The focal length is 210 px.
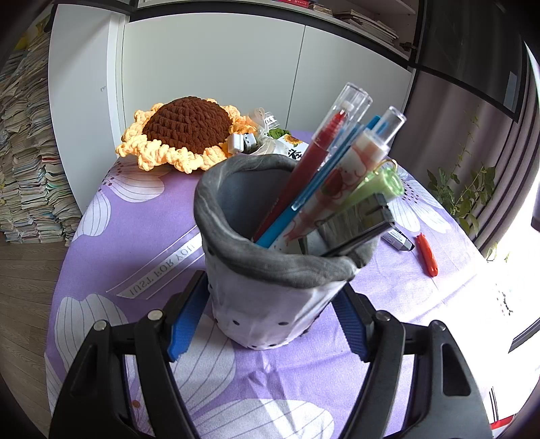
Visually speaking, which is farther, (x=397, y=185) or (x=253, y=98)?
(x=253, y=98)

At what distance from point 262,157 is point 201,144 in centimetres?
16.8

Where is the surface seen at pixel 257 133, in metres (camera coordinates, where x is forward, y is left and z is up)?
(0.252, 0.018, 0.113)

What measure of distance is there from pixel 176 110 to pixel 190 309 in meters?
0.244

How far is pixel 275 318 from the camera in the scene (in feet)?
0.228

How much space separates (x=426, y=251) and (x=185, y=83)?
0.649m

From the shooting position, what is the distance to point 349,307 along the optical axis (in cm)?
8.4

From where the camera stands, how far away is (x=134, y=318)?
0.111m

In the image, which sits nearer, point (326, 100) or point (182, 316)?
point (182, 316)

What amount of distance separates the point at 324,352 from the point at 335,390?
31 mm

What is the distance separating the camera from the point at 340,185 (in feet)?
0.205

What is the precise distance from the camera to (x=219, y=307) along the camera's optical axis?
0.275 ft

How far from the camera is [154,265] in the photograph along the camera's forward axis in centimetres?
14.8

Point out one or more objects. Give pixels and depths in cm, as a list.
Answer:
- orange pen (427, 255): 19.4 cm
- black clip (358, 226): 5.5 cm
- grey fabric pen holder (270, 287): 5.3 cm
- eraser (398, 240): 20.3 cm
- purple flowered tablecloth (135, 236): 16.5 cm
- crocheted sunflower (189, 135): 22.1 cm

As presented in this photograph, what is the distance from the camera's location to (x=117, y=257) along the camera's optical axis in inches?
5.65

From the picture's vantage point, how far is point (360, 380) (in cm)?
10.2

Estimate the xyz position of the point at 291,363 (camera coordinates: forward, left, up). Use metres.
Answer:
(0.111, -0.013, -0.093)

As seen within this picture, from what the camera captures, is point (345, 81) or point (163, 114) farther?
point (345, 81)
